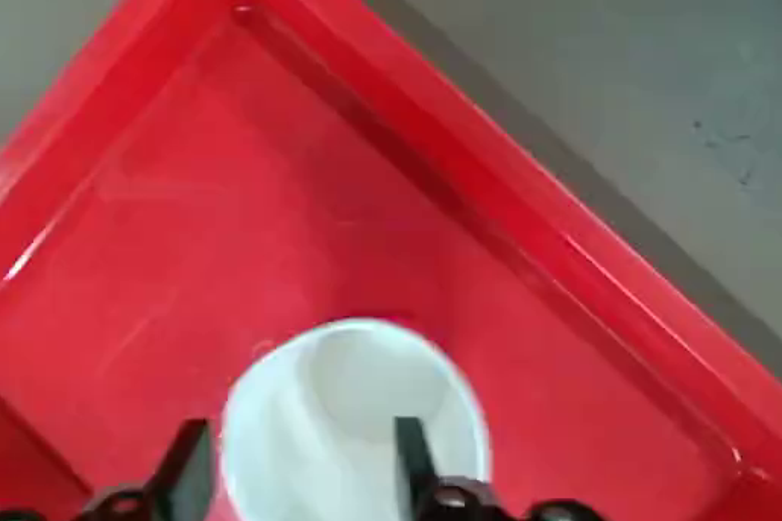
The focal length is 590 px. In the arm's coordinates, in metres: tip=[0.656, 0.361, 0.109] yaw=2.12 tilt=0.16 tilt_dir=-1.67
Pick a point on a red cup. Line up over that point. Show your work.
Red cup: at (337, 374)
Spot straight below the gripper: (336, 382)
Offset right in the picture ≈ 0.001 m
Offset up in the picture ≈ 0.003 m
Picture right, in the arm's axes = (cos(yaw), sin(yaw)) = (cos(2.12), sin(2.12)) = (-0.522, 0.853)
Picture up, in the arm's axes = (-sin(yaw), cos(yaw)) = (-0.853, -0.522)
Move = offset right × picture right + offset up × picture up = 0.001 × (-0.522, 0.853) + 0.003 × (-0.853, -0.522) = (-0.003, -0.001) m
Target = tip + move = (0.656, 0.361) + (-0.003, -0.001) = (0.653, 0.360) m
Distance to move = √((-0.003)² + (-0.001)²) = 0.003 m
Lined up already (within 0.02 m)? 0.003 < 0.02, so yes
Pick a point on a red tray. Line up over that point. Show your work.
Red tray: at (170, 233)
Spot straight below the gripper: (336, 382)
Offset right in the picture ≈ -0.078 m
Offset up in the picture ≈ 0.054 m
Picture right, in the arm's axes = (cos(yaw), sin(yaw)) = (cos(2.12), sin(2.12)) = (-0.522, 0.853)
Picture up, in the arm's axes = (-sin(yaw), cos(yaw)) = (-0.853, -0.522)
Move = offset right × picture right + offset up × picture up = -0.078 × (-0.522, 0.853) + 0.054 × (-0.853, -0.522) = (-0.005, -0.095) m
Target = tip + move = (0.656, 0.361) + (-0.005, -0.095) = (0.651, 0.266) m
Distance to move = √((-0.005)² + (-0.095)²) = 0.095 m
Lined up already (within 0.02 m)? 0.095 ≥ 0.02, so no
